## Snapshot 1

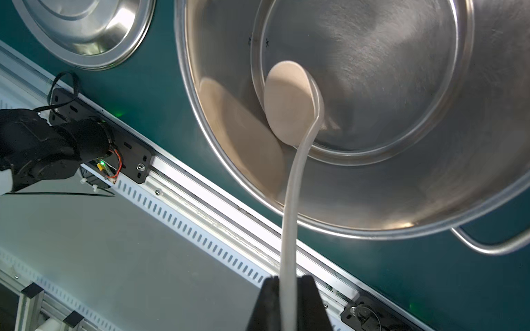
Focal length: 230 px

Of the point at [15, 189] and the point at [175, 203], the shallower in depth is the point at [15, 189].
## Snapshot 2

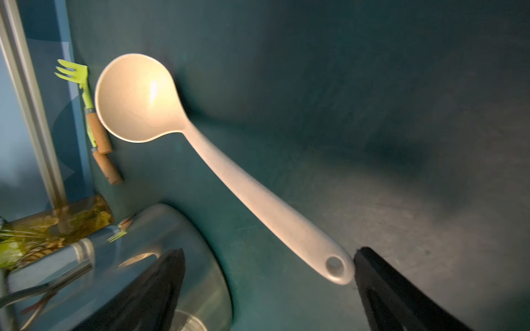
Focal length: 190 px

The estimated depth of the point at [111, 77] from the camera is 18.4cm.
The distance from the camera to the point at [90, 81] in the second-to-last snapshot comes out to 40.7cm.
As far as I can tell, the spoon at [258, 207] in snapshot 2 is 12.4cm from the camera.
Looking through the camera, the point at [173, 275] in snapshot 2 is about 9.5cm away.
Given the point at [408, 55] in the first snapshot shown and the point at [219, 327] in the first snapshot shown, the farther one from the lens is the point at [219, 327] in the first snapshot shown.
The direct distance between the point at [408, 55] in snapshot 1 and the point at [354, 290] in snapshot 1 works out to 34.5cm.
